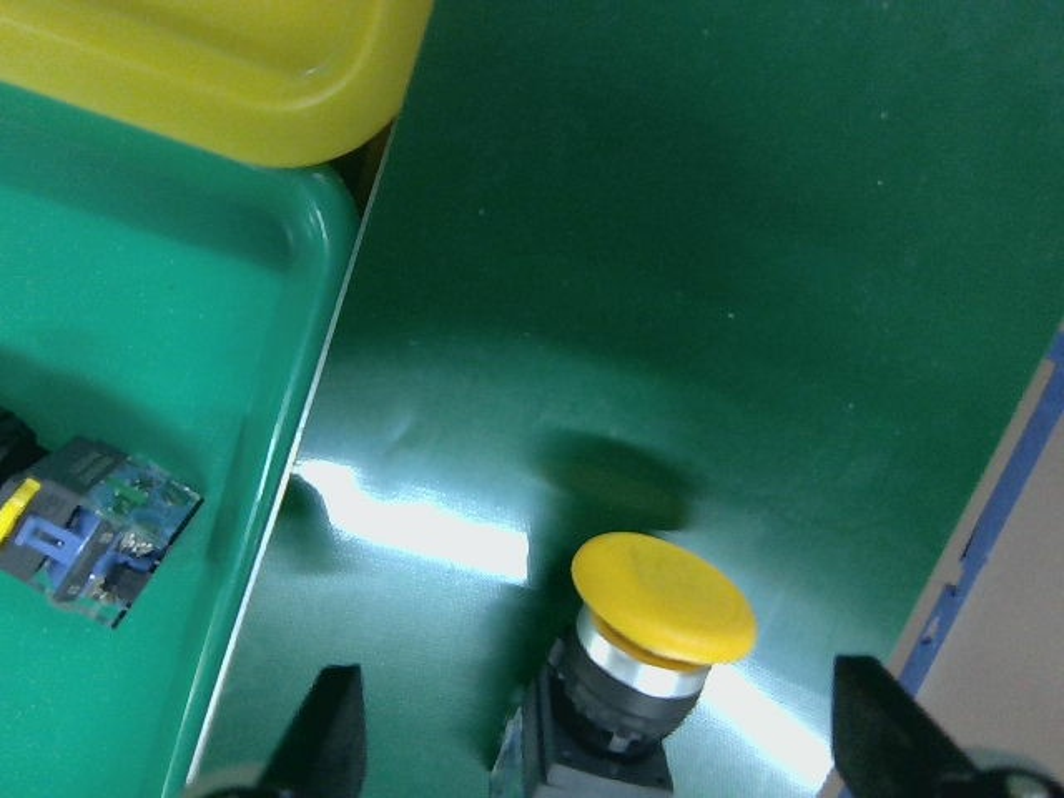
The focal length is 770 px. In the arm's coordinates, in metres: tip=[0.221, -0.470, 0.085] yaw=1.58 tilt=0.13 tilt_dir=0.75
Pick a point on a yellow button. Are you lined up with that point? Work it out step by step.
Yellow button: pixel (659, 597)
Where the gripper would land: (592, 677)
Error right in the image: about 0.013 m
Error up in the image: about 0.020 m
Image right, in the arm's axes = (cos(yaw), sin(yaw)) = (cos(1.58), sin(1.58)) = (-0.009, 1.000)
Image up, in the arm's axes = (-sin(yaw), cos(yaw)) = (-1.000, -0.009)
Move = error right * image right + error up * image up = 0.013 * (-0.009, 1.000) + 0.020 * (-1.000, -0.009) = (-0.020, 0.013) m
Goal = tip + move = (0.221, -0.470) + (-0.020, 0.013) = (0.201, -0.457) m
Length of the move = sqrt((-0.020)^2 + 0.013^2) = 0.024 m
Lined up (within 0.02 m)? 0.024 >= 0.02, so no
